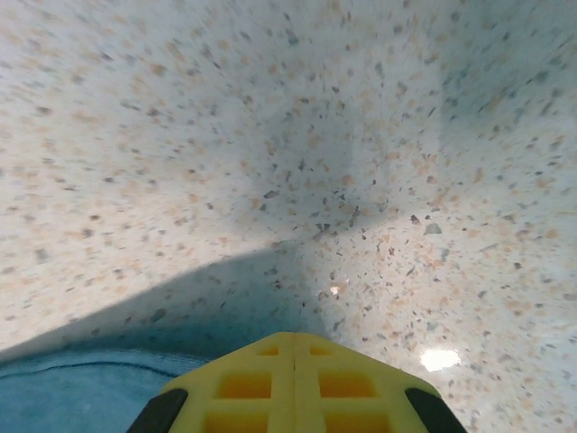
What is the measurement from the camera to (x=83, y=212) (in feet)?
0.395

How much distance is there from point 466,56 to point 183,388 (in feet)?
0.374

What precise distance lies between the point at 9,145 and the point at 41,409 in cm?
9.7

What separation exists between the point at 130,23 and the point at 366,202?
0.300 feet

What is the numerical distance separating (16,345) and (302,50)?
0.492ft

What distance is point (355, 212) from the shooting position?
0.380ft

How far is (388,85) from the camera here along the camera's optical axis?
0.107 metres

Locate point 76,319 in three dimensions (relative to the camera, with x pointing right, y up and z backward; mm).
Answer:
(-80, -37, -130)

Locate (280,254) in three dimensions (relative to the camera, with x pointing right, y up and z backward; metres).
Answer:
(-0.003, -0.012, -0.121)

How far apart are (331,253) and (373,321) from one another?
0.096 ft

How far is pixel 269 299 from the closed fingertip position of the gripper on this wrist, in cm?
3.3

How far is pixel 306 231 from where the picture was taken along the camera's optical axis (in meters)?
0.118

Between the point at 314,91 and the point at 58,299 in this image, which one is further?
the point at 58,299

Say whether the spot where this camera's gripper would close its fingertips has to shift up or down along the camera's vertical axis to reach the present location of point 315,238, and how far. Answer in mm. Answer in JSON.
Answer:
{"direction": "up", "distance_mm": 28}

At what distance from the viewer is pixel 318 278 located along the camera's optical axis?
0.122 meters

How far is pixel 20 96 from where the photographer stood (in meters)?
0.113

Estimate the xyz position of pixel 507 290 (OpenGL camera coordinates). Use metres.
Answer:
(0.074, -0.024, -0.119)

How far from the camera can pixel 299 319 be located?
0.412 feet

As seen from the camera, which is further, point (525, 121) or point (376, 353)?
point (376, 353)

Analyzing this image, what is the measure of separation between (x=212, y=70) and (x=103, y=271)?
7.9 centimetres

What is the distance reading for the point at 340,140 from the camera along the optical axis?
0.111 metres

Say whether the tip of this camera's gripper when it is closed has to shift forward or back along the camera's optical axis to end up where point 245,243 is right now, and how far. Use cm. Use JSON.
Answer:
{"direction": "forward", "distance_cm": 2.7}

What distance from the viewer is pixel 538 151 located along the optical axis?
0.109 m

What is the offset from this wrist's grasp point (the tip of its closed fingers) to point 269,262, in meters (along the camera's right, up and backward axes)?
(-0.008, 0.020, -0.028)
